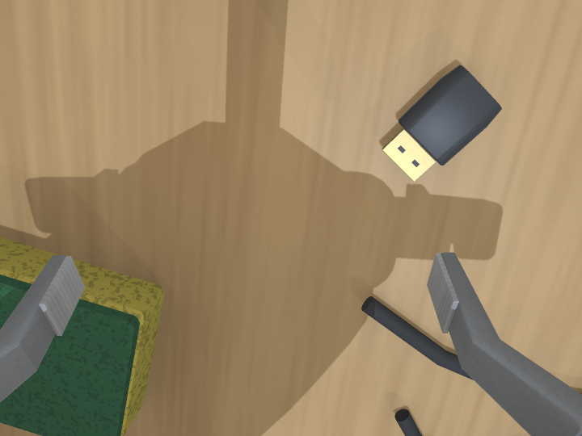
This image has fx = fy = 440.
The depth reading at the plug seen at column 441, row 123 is 13 centimetres.
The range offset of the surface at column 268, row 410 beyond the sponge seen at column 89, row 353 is 3 centimetres.
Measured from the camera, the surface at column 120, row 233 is 16 centimetres away.
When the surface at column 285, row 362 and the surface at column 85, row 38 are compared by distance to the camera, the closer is the surface at column 85, row 38.
